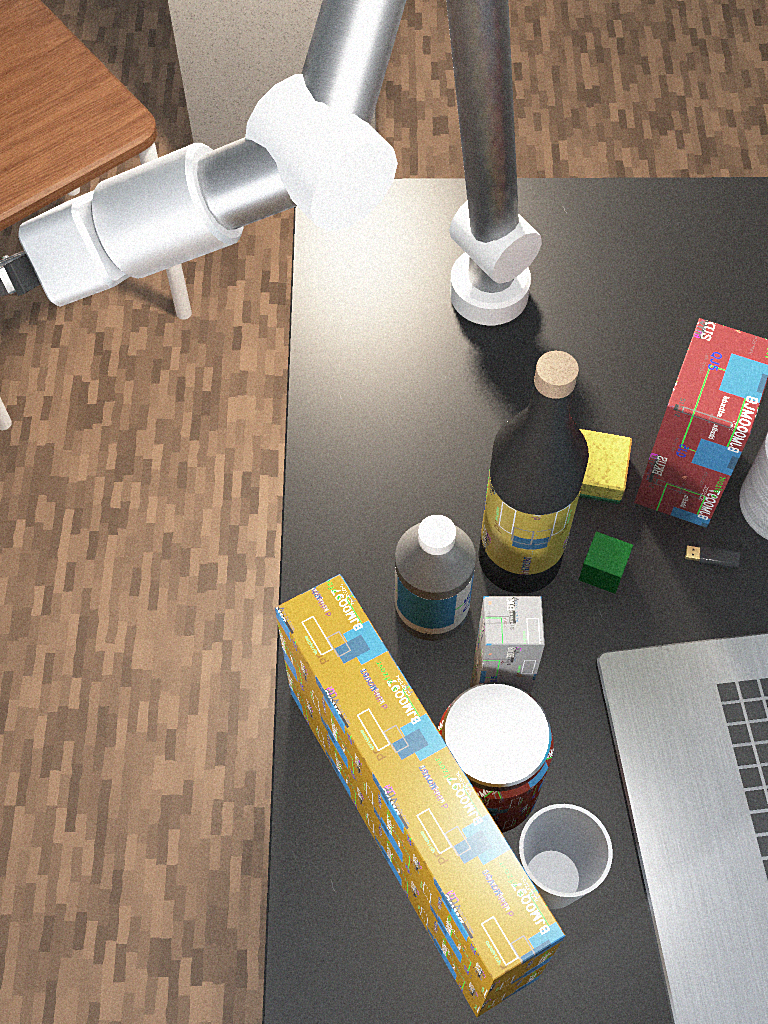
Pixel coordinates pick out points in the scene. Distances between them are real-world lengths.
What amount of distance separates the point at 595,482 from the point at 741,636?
0.622 ft

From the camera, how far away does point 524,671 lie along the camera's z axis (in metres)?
0.995

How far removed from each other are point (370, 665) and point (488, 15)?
0.488 m

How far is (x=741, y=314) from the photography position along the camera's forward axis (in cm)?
131.9

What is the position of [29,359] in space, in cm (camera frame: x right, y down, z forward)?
(-63.5, -27.3, 231.6)

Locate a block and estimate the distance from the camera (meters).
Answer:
(605, 562), 1.146 meters

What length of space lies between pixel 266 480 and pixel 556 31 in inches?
48.05

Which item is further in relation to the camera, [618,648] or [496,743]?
[618,648]

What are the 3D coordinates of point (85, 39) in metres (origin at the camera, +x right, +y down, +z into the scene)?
(-0.624, -0.988, 2.703)

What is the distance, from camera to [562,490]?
1010 mm

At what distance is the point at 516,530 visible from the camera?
3.507 ft

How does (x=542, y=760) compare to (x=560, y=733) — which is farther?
(x=560, y=733)

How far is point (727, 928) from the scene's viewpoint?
3.342 feet

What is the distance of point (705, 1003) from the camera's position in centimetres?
99.2

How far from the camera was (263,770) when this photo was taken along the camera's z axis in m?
1.954

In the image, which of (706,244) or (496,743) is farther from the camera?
(706,244)

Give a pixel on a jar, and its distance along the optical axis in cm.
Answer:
[500, 747], 96.6 cm

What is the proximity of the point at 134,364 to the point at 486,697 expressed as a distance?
1.481 metres

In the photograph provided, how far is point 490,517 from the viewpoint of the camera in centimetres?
109.0
